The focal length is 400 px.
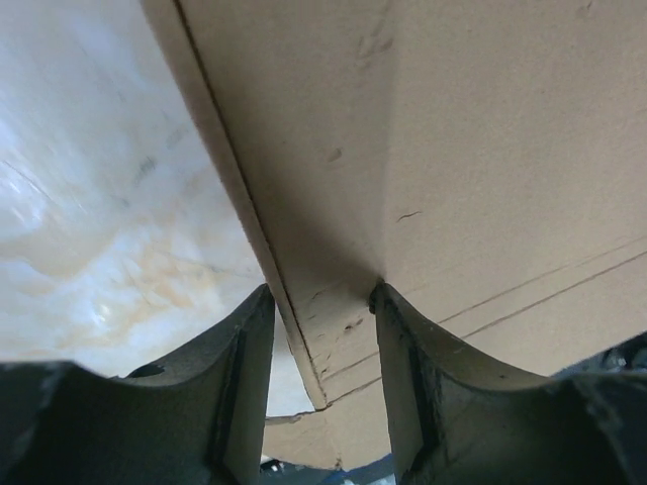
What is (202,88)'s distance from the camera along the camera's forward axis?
9.1cm

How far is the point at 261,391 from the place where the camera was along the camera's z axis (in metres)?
0.118

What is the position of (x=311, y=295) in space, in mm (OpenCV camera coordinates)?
(-6, 19, 142)

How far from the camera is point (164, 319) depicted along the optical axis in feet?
0.628

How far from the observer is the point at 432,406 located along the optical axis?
7.3cm

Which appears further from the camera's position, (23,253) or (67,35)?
(23,253)

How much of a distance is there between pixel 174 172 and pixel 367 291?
0.086 meters

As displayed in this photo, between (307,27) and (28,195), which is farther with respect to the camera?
(28,195)

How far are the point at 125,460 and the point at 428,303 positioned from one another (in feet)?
0.443

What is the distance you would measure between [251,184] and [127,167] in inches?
2.37

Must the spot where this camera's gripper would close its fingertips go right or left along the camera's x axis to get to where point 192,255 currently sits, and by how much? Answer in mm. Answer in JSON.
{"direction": "left", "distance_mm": 61}

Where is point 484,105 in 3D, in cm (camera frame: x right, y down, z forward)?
(4.9, -4.3, 12.3)

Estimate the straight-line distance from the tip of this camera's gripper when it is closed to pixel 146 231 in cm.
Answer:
8.0

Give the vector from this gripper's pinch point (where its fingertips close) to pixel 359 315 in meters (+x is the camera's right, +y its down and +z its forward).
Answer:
(0.011, 0.010, 0.007)

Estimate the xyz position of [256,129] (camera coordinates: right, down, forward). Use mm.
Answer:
(-19, -30, 103)

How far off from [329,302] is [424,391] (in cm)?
7.1

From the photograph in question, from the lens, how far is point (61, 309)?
0.168m

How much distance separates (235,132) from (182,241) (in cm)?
8.3

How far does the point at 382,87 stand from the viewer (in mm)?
109

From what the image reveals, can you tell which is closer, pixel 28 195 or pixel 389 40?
pixel 389 40

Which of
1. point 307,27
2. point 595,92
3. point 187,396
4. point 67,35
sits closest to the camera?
point 187,396

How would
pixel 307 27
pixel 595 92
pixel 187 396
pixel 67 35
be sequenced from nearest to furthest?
pixel 187 396, pixel 307 27, pixel 67 35, pixel 595 92

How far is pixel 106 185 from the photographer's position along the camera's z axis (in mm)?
143

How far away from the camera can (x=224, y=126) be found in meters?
0.099

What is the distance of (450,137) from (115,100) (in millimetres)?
109

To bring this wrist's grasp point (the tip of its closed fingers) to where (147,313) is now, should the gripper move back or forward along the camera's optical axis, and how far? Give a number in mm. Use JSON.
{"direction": "forward", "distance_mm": 36}

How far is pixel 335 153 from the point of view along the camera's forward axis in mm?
114
